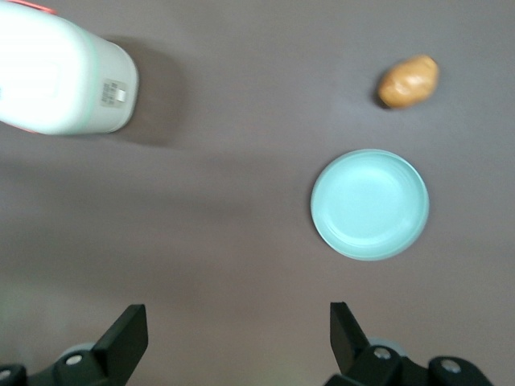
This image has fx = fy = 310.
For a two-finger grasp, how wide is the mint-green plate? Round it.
20cm

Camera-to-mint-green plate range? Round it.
56cm

